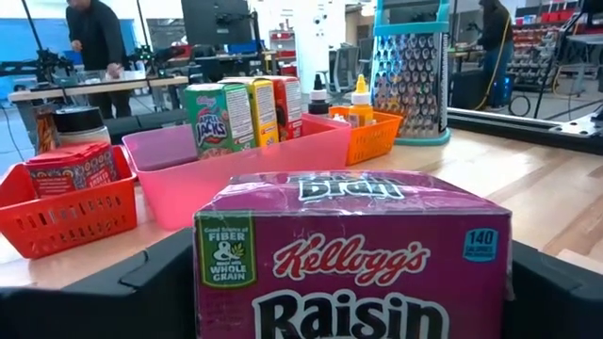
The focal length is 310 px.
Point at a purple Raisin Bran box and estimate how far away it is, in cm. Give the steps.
Position in the image: (344, 254)
Endpoints: (196, 255), (508, 255)
Size in pixels = 508 - 196 = 312 px
Physical size ≈ 6.4 cm
Depth = focal length × physical size / size in pixels = 310 × 6.4 / 312 = 6.4 cm
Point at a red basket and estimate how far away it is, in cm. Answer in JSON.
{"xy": [49, 225], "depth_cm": 26.4}
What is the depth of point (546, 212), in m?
0.297
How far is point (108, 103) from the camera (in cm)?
307.8
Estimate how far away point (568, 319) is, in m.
0.058
